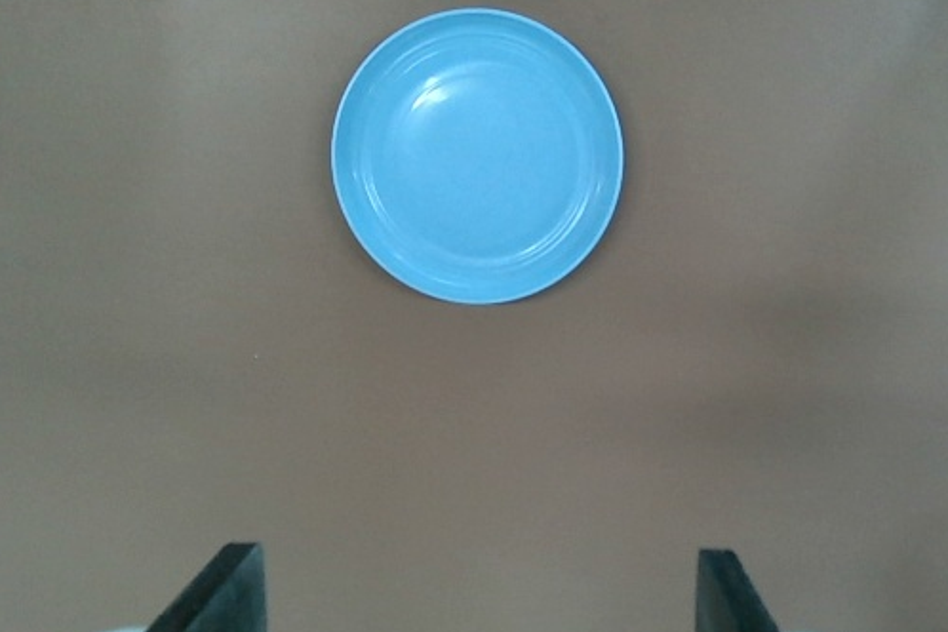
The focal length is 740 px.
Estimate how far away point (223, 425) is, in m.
0.574
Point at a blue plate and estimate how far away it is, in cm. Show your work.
Location: (478, 151)
Endpoints: (476, 10), (476, 303)
Span in the image = 303 - 10 = 293 px
Actual span: about 20.0 cm
Depth = focal length * actual span / span in the image = 740 * 20.0 / 293 = 50.5 cm
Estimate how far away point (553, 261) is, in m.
0.527
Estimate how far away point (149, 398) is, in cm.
56.9
